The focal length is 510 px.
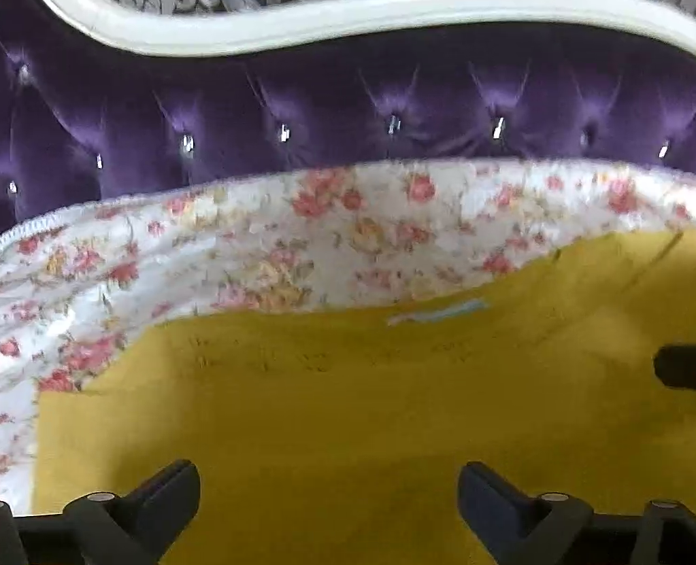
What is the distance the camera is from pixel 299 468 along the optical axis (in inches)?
6.85

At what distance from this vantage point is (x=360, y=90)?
414 mm

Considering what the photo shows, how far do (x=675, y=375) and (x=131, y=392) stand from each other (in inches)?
8.86

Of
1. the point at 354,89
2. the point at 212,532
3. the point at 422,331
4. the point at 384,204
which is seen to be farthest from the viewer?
the point at 354,89

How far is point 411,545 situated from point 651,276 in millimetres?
226

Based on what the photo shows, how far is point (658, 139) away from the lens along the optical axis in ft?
1.349

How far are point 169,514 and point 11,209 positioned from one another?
0.448m

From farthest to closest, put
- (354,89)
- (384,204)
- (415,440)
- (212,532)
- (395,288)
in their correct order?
(354,89) > (384,204) > (395,288) > (415,440) > (212,532)

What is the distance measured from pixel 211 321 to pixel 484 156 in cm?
28.9

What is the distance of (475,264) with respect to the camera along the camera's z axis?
30.7cm

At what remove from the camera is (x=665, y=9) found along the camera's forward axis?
1.250ft

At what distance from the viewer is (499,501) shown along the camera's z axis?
10.9 cm

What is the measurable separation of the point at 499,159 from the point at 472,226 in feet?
0.253

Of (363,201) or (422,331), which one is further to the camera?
(363,201)

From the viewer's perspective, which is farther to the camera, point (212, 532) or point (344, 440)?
point (344, 440)

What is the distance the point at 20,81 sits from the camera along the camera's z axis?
381 millimetres

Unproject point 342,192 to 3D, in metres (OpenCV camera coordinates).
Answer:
(-0.004, -0.066, 0.370)

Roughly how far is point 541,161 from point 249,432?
320mm

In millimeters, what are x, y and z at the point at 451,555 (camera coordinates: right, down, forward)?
(35, 87, 145)

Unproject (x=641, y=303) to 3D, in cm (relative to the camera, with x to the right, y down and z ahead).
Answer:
(16.5, 0.7, 25.2)

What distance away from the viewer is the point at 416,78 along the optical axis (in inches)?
15.98

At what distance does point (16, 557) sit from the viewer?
0.199ft
